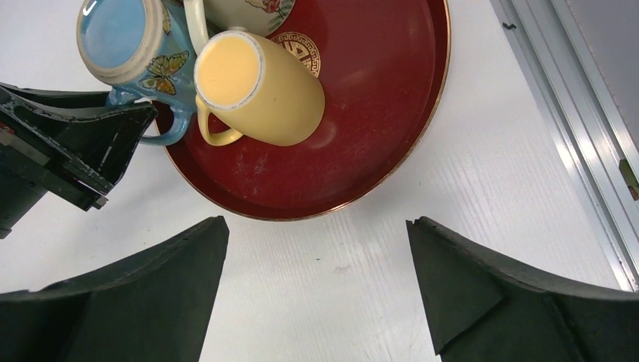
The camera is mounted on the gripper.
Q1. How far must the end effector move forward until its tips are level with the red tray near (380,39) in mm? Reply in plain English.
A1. The axial distance from the jaws to the red tray near (380,39) is 209 mm.

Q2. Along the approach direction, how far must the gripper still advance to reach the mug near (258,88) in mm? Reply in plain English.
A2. In the pointing direction, the distance still to close between the jaws and the mug near (258,88) is 108 mm.

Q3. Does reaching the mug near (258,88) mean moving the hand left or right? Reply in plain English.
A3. To center on the mug near (258,88), the arm must translate left.

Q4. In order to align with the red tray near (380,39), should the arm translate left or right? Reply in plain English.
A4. To center on the red tray near (380,39), the arm must translate right.

